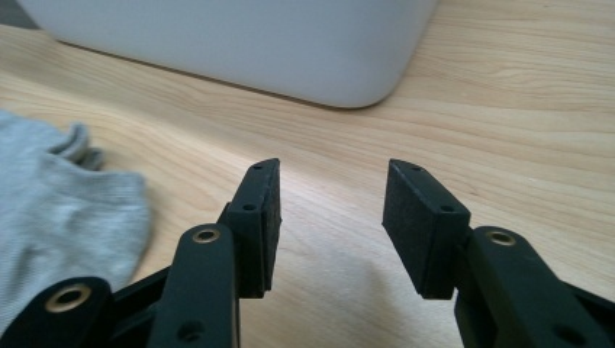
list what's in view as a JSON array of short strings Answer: ["black gripper fingers", "grey fabric item", "pale smooth container", "light wooden surface"]
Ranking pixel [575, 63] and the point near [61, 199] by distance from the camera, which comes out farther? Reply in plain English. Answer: Pixel [575, 63] is the farther one.
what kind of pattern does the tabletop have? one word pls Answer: Woodgrain
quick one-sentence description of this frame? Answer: A black two-finger gripper is open over a light wooden surface, with a crumpled grey cloth item on the left and the bottom of a pale, smooth container at the top.
